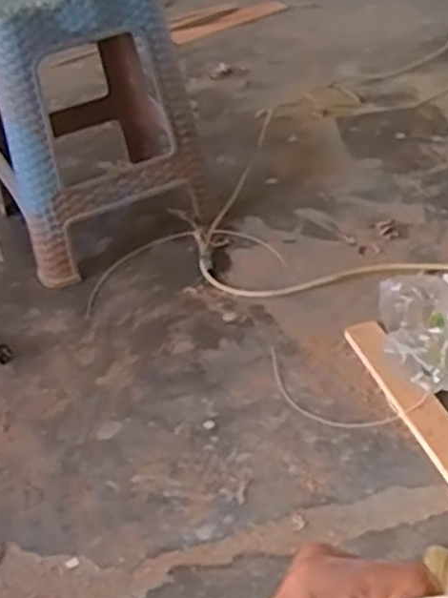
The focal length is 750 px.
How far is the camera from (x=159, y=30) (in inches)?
46.95

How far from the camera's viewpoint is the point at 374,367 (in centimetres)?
107.1

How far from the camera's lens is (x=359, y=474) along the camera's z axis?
0.949 metres

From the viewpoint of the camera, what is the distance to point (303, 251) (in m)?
1.322

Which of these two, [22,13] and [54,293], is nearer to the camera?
[22,13]

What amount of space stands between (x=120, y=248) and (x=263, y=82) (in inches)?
28.42

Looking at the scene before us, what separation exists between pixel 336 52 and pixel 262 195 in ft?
2.335

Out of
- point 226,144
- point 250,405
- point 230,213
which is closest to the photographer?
point 250,405

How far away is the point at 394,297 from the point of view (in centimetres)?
103.2

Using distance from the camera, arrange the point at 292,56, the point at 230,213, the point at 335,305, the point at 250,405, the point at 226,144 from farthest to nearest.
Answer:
the point at 292,56, the point at 226,144, the point at 230,213, the point at 335,305, the point at 250,405

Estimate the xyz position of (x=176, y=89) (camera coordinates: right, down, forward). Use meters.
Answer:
(-0.078, -0.349, 1.234)

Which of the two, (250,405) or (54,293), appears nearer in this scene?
(250,405)

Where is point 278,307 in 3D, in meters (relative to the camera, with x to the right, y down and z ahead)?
(0.089, 0.013, 1.220)

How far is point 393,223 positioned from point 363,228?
0.055 meters

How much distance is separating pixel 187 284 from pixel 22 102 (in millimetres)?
397

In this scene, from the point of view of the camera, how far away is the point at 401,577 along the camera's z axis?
33.5 cm

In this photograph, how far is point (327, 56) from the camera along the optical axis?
1.954 meters

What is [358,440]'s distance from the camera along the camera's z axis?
989 mm

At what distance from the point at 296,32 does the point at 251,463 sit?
1.472 meters

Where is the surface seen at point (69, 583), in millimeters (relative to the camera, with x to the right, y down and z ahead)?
(-176, 322, 875)

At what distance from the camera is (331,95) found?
1.725 meters

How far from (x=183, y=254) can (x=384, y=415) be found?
49.3 centimetres

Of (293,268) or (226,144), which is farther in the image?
(226,144)
